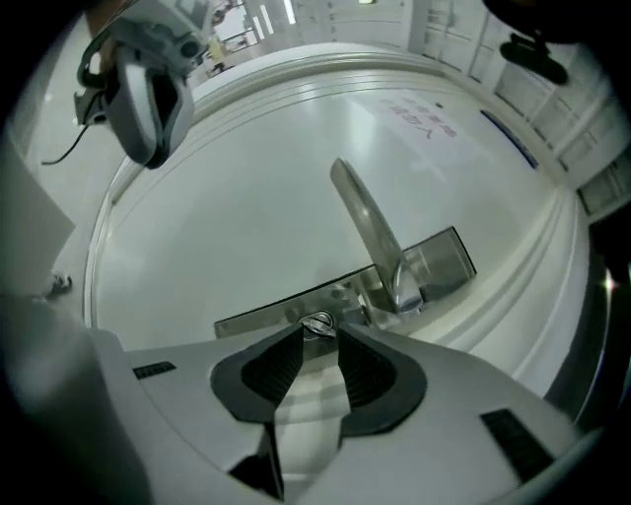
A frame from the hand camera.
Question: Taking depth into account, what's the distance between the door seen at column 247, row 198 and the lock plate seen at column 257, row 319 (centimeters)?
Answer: approx 17.2 centimetres

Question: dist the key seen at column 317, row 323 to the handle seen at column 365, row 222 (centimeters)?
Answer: Estimated: 10.5 centimetres.

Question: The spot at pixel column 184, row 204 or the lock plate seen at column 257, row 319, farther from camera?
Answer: The spot at pixel column 184, row 204 is further away.

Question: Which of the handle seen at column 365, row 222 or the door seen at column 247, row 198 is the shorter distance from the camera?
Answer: The handle is nearer the lens.

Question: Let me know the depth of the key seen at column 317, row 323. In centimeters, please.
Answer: Maybe 13.9 centimetres.

